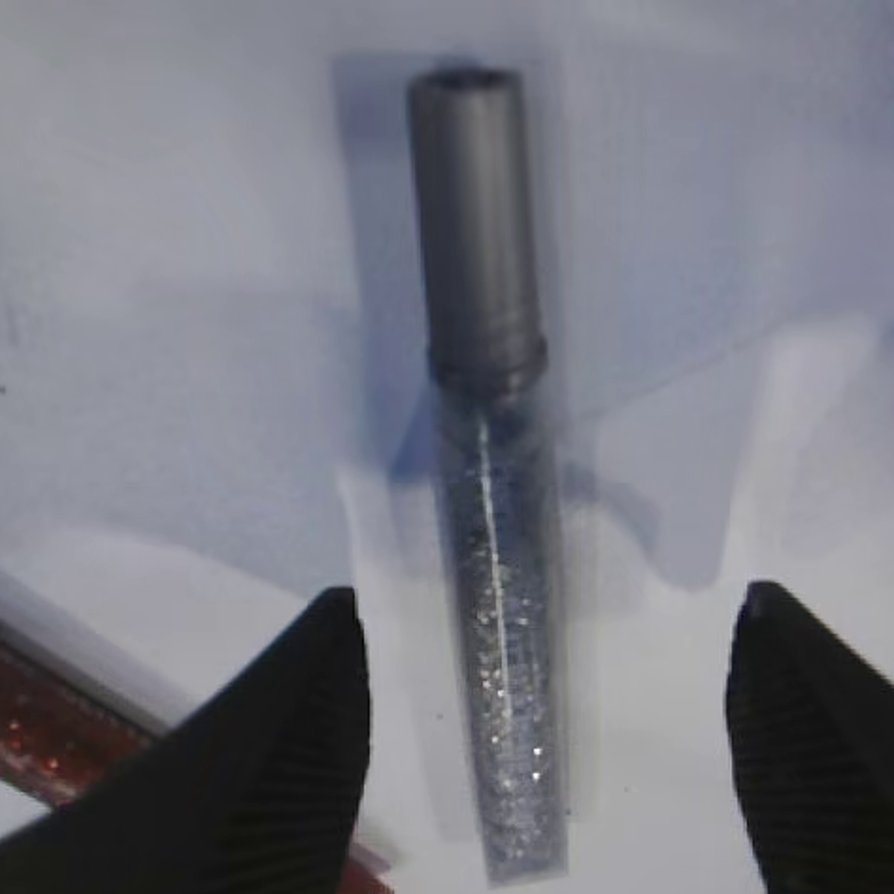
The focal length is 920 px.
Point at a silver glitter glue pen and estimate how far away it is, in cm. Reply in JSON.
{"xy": [466, 112], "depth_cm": 9.2}
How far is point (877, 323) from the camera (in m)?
0.115
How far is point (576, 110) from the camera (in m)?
0.100
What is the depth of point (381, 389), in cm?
11.6
